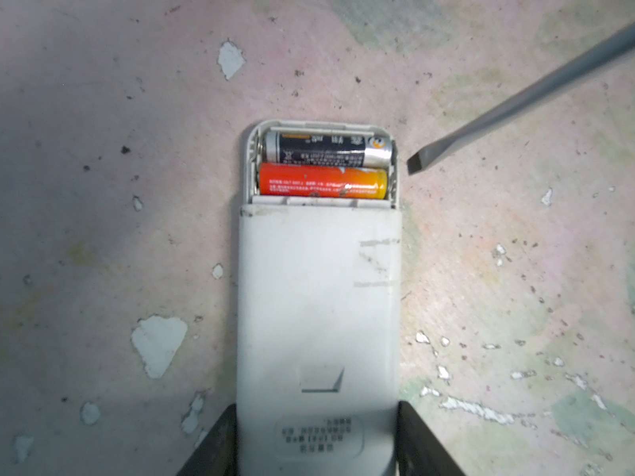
[request] How far is the black battery at column 327, row 148 from me, looking through this camera?
A: 9.5cm
B: 4.6cm
[reply] A: 9.5cm
[request] Which object lies further away from the lens, the orange battery at column 323, row 183 or pixel column 403, row 43?
A: the orange battery at column 323, row 183
B: pixel column 403, row 43
[reply] B: pixel column 403, row 43
[request] How far does the camera sit from pixel column 75, row 276?
A: 9.2cm
B: 27.2cm
C: 18.9cm
D: 13.2cm
[reply] A: 9.2cm
[request] Depth of pixel column 442, row 115 from the viewer?
A: 18.9cm
B: 11.2cm
[reply] B: 11.2cm
[request] Estimate how far from the lens pixel column 448, row 412 is.
A: 19.1cm
B: 10.2cm
[reply] B: 10.2cm
[request] How much is the distance from pixel column 442, row 115 to the orange battery at column 323, row 183?
A: 2.9cm
B: 1.4cm
C: 6.1cm
D: 12.9cm
[reply] C: 6.1cm
